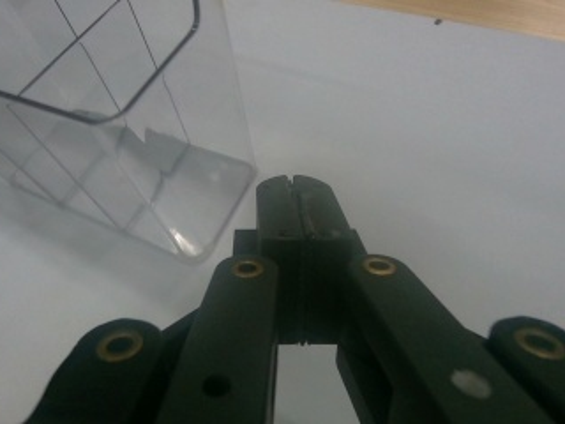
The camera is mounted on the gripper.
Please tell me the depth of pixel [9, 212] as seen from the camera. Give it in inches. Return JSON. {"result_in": 7.5}
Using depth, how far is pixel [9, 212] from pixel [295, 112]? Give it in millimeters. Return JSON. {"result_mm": 159}
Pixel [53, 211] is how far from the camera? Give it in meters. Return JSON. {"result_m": 0.187}
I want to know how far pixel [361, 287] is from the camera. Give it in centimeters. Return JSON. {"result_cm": 6.9}
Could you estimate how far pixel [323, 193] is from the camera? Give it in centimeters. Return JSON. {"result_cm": 10.0}
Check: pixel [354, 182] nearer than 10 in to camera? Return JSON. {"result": true}
